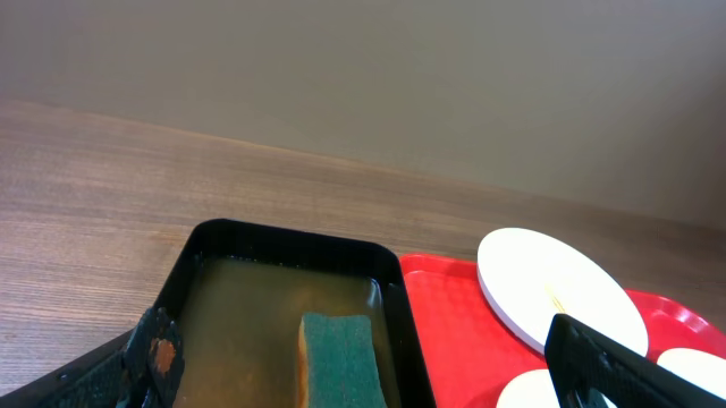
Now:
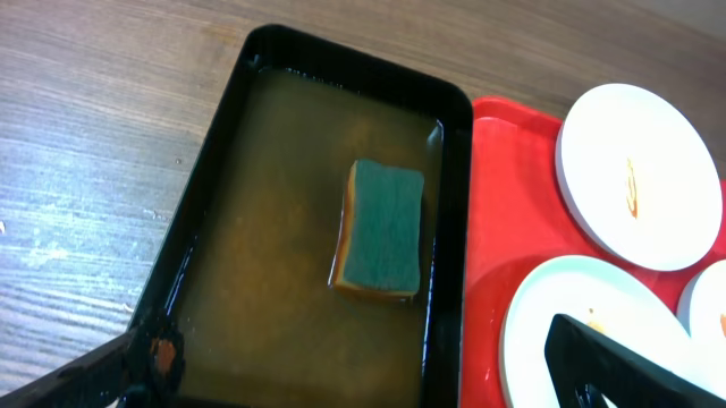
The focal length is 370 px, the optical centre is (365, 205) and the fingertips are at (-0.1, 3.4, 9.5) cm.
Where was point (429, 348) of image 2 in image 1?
out of view
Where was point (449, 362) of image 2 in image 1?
out of view
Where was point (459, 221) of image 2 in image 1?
[415, 353]
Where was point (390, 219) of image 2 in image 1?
[345, 363]
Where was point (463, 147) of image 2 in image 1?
[400, 296]
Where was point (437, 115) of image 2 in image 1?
[370, 274]
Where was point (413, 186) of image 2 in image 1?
[361, 328]
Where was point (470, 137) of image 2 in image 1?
[404, 288]
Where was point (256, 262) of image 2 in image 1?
out of view
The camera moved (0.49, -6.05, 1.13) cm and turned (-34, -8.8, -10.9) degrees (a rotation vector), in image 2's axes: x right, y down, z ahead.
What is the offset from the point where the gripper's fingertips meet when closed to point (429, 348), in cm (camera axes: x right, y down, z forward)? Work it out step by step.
In image 1: out of view, so can't triangulate
Depth ≈ 25.2 cm
Right of the camera = (x - centre x) × depth / focal length = (429 - 365) × 25.2 / 370 = 4.4 cm
Down from the camera = (y - centre y) × depth / focal length = (348 - 205) × 25.2 / 370 = 9.7 cm
Offset = (right, down, depth) - fingertips = (4.4, 9.7, 25.2) - (-0.1, 3.4, 9.5) = (4.5, 6.3, 15.7) cm
Would the fingertips close on that exact spot? no
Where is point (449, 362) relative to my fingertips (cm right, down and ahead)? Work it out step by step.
In image 1: out of view, so can't triangulate
Depth ≈ 23.4 cm
Right of the camera = (x - centre x) × depth / focal length = (449 - 365) × 23.4 / 370 = 5.3 cm
Down from the camera = (y - centre y) × depth / focal length = (362 - 205) × 23.4 / 370 = 9.9 cm
Offset = (right, down, depth) - fingertips = (5.3, 9.9, 23.4) - (-0.1, 3.4, 9.5) = (5.4, 6.5, 13.9) cm
Would the fingertips close on that exact spot? no
